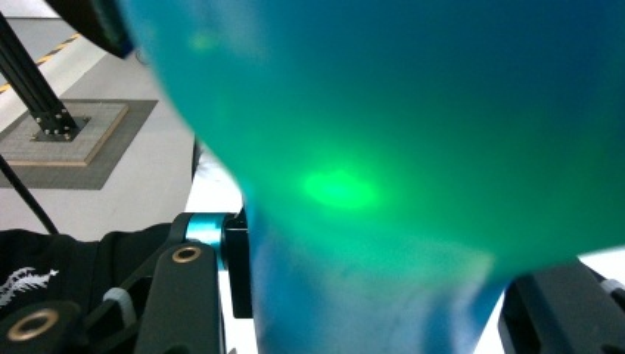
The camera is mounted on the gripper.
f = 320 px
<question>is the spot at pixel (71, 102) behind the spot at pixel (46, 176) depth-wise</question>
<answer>Yes.</answer>
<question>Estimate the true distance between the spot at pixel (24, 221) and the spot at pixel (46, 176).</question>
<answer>My estimate is 20 centimeters.</answer>
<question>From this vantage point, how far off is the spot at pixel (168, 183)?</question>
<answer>Close to 126 centimeters.</answer>
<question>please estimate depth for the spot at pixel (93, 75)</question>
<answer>I'd say 191 centimeters.</answer>
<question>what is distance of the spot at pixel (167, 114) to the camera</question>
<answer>The spot at pixel (167, 114) sits about 162 centimeters away.</answer>
